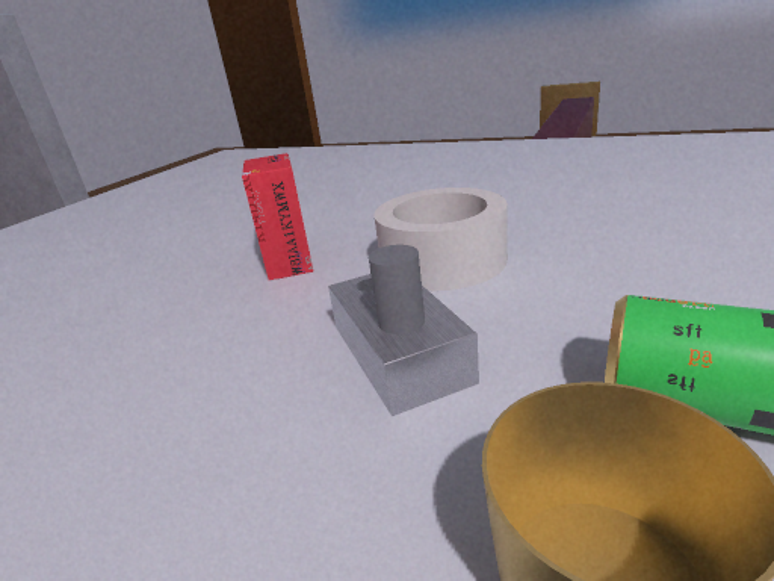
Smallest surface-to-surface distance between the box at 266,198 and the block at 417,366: 0.102 m
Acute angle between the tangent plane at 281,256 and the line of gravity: 0 degrees
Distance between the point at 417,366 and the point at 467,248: 0.135 m
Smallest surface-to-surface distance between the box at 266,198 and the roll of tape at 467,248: 0.060 m
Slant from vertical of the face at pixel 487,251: 0 degrees
